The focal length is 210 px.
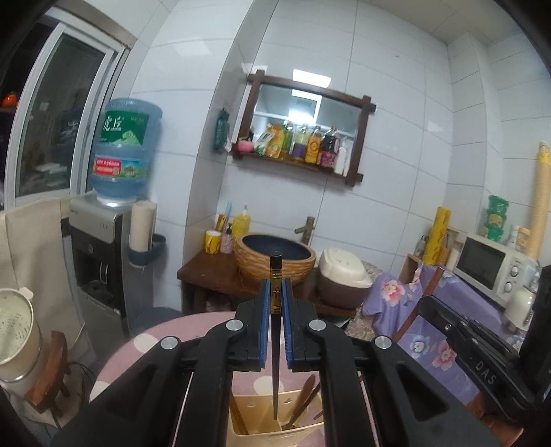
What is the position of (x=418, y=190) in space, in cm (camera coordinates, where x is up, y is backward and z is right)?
(26.4, -114.4, 94.1)

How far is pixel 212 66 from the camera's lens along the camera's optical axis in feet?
2.239

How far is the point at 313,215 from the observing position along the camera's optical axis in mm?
1217

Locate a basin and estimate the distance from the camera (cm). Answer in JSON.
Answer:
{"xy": [252, 263], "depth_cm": 85.5}

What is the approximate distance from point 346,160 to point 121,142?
1085 mm

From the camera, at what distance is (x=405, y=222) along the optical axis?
1.198 meters

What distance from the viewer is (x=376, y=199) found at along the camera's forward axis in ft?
3.867

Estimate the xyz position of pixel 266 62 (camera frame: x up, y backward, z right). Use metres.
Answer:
(1.062, -1.016, -0.059)

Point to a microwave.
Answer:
(489, 265)

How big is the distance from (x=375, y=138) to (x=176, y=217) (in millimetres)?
1177

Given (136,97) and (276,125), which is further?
(276,125)

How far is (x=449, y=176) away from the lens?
109.0 centimetres

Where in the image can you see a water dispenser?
(100, 248)

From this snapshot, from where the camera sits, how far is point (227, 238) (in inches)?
43.80

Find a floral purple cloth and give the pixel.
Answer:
(430, 330)

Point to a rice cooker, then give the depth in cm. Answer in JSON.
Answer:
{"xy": [344, 275], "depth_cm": 76.9}

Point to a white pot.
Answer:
(17, 330)

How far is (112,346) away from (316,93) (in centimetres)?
174.5

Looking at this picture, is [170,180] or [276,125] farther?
[276,125]

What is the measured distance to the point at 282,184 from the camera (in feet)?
3.896

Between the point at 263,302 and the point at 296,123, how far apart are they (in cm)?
118.9

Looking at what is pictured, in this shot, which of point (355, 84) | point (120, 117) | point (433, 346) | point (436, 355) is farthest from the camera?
point (355, 84)

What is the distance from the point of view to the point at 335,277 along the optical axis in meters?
0.782
